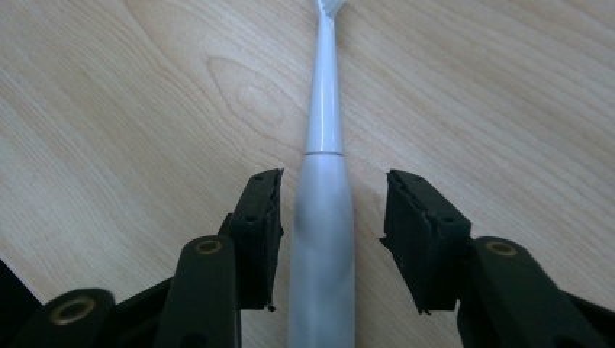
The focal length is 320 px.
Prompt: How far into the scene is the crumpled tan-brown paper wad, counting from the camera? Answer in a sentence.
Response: The camera can't see the crumpled tan-brown paper wad from here.

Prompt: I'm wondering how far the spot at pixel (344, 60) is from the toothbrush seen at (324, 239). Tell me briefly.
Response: Around 0.079 m.

